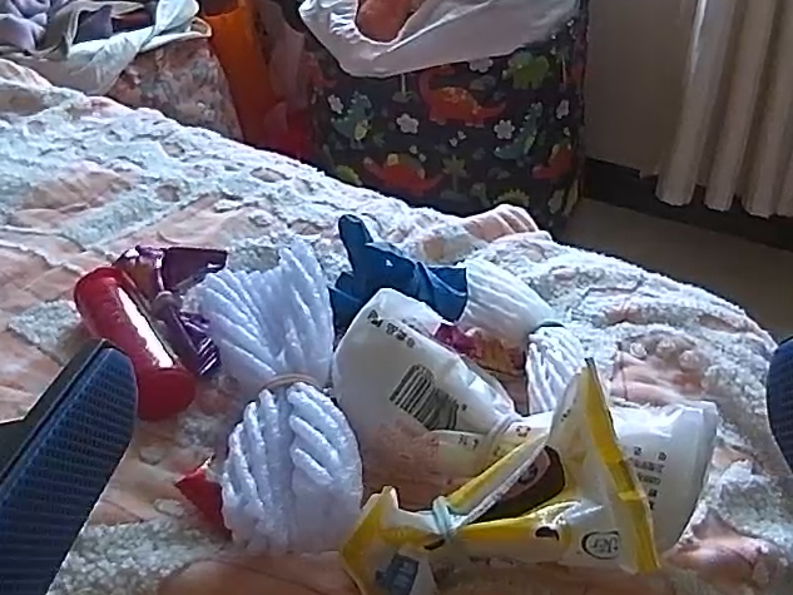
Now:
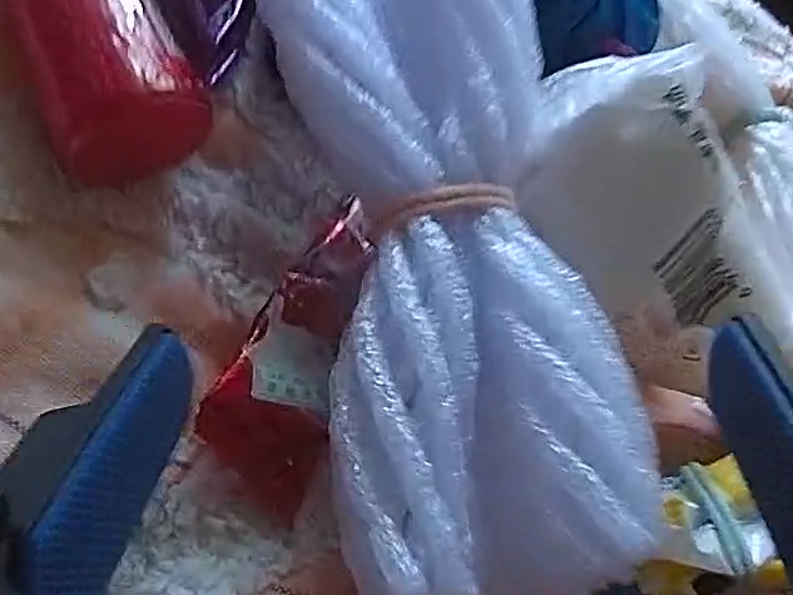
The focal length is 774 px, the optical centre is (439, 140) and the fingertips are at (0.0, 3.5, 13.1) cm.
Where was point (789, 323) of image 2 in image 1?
[495, 419]
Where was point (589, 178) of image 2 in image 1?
[349, 365]
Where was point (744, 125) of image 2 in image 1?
[529, 335]
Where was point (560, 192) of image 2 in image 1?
[340, 375]
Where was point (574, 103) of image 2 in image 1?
[346, 335]
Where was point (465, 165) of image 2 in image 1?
[285, 369]
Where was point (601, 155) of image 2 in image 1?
[351, 354]
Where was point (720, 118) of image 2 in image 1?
[514, 336]
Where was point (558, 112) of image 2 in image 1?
[341, 342]
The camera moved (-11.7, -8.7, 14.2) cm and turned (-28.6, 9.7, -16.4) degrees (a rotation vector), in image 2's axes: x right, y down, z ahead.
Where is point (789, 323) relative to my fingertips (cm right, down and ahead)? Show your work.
In image 1: (495, 419)
Lens distortion: too large to triangulate
Depth by eye: about 15.8 cm
Right of the camera: about 7.9 cm
Down from the camera: about 4.1 cm
Offset = (right, down, depth) - fingertips = (7.9, 4.1, 15.8) - (0.0, 3.5, 13.1) = (7.9, 0.6, 2.7) cm
If I closed now, would that point be between the fingertips? no
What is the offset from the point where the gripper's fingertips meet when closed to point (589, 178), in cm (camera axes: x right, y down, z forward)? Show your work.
In image 1: (349, 365)
Lens distortion: small
With the camera's turn undone = (349, 365) rotated by (28.6, -9.7, 16.4) degrees = (207, -80)
Disparity in x = 207 - 589 = -382 px
Pixels from centre = 207 - 439 = -232 px
Depth = (focal length * move right - pixels from centre * move ahead) / disparity = (774 * (-11.7) - (-232) * 14.2) / (-382) = (-9055.8 - (-3294.4)) / (-382) = -5761.4 / (-382) = 15.1 cm
Right of the camera = (x - centre x) * depth / focal length = (589 - 439) * 15.1 / 774 = 2.9 cm
Down from the camera = (y - centre y) * depth / focal length = (178 - 140) * 15.1 / 774 = 0.7 cm
Offset = (right, down, depth) - fingertips = (2.9, 0.7, 15.1) - (0.0, 3.5, 13.1) = (2.9, -2.8, 2.0) cm
If I closed now, would that point be between the fingertips? no
